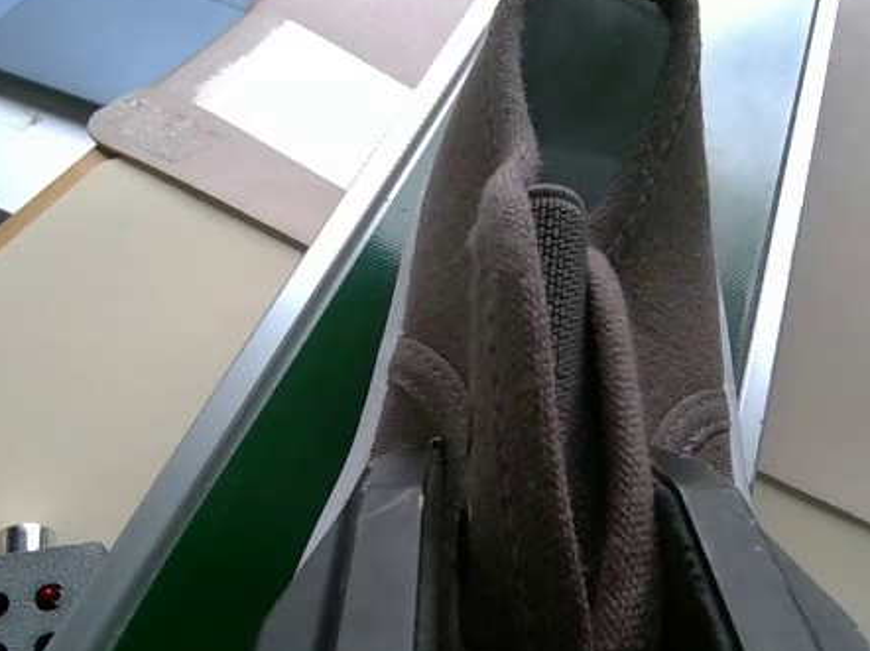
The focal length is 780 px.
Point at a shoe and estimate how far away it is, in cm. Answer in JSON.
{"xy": [558, 353], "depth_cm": 8.0}
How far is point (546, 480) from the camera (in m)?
0.071
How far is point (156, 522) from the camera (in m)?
0.115
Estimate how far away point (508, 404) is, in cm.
7.3
